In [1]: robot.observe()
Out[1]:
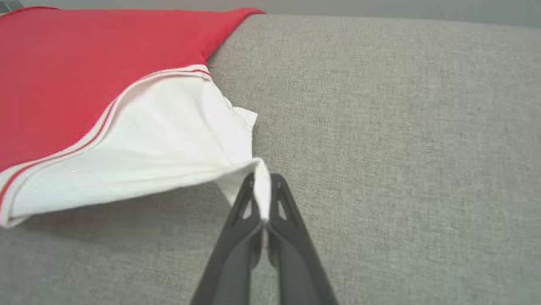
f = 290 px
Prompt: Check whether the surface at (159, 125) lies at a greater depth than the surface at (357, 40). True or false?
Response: false

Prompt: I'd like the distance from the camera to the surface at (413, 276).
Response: 150 mm

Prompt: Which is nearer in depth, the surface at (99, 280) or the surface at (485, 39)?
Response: the surface at (99, 280)

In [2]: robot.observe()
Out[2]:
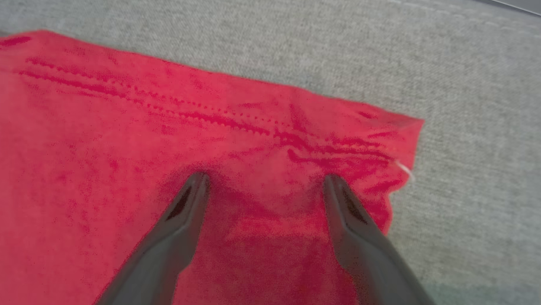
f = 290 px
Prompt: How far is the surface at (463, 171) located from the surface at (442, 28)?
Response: 61 mm

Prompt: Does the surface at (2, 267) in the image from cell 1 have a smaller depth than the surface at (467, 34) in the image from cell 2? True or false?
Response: false

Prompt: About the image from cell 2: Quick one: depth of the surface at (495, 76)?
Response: 122 mm

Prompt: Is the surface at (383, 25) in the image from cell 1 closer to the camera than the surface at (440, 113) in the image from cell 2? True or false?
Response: false

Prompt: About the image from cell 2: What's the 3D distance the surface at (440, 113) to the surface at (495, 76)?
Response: 29 mm

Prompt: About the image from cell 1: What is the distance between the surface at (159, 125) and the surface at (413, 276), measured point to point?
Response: 164 mm

